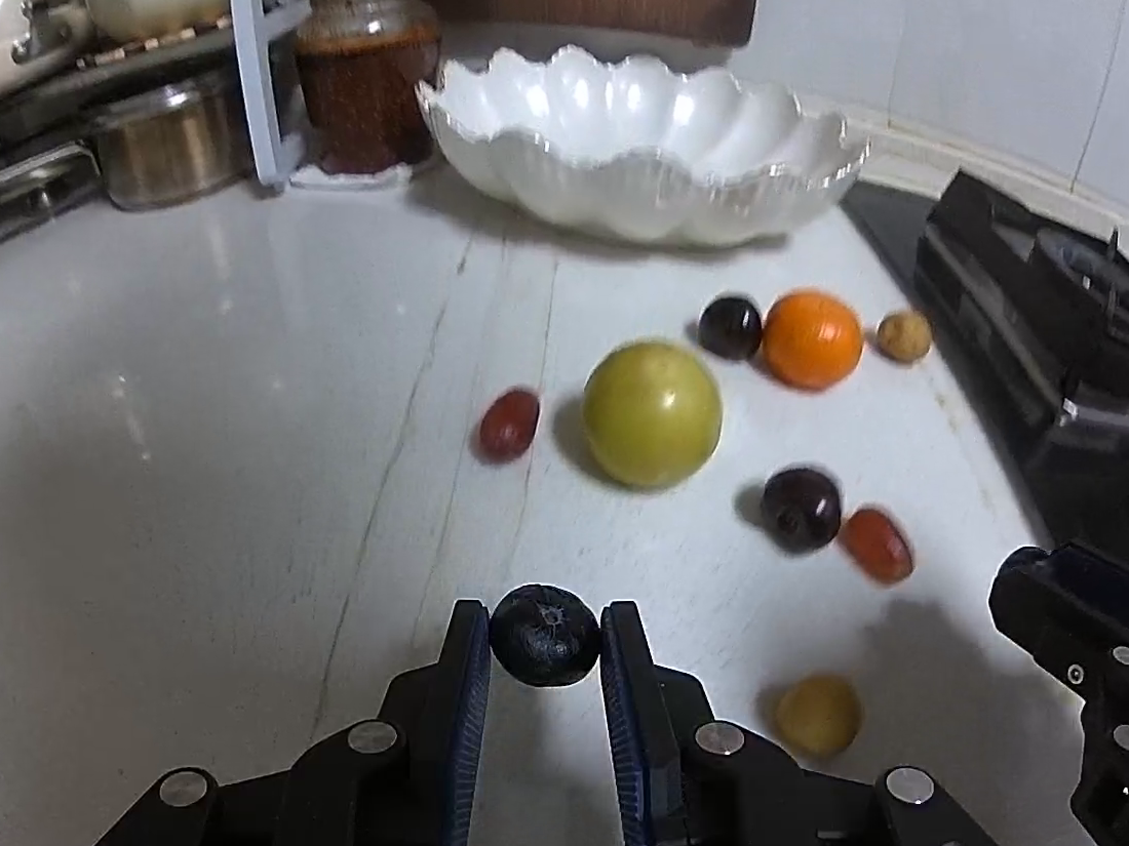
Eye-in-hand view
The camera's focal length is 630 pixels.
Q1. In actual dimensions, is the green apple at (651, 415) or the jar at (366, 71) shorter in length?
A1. green apple

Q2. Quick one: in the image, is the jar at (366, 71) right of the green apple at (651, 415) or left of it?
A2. left

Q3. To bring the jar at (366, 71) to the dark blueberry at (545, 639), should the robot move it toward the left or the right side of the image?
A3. right

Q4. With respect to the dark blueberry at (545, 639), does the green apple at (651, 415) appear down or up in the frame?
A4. up

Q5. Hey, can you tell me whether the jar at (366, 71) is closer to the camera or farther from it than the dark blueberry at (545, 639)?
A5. farther

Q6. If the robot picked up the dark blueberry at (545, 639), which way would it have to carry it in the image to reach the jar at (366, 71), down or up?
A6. up

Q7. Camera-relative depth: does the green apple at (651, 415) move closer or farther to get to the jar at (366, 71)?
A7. farther

